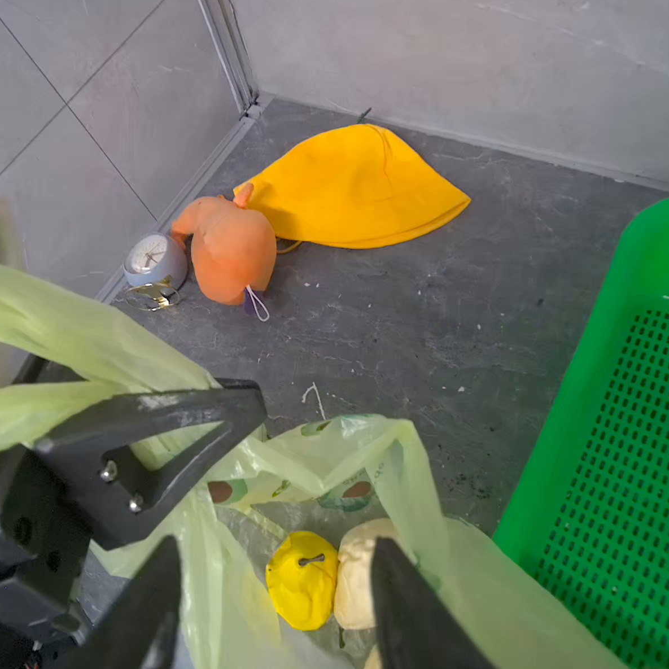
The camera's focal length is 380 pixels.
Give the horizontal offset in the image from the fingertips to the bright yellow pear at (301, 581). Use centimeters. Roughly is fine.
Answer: 1 cm right
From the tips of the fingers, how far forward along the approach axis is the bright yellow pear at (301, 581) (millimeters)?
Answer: 114 mm
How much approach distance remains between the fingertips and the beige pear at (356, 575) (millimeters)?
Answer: 112 mm
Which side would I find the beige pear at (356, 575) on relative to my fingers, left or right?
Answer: Right
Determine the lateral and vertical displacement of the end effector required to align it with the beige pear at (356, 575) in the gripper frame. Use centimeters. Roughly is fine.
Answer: 5 cm right, 18 cm down
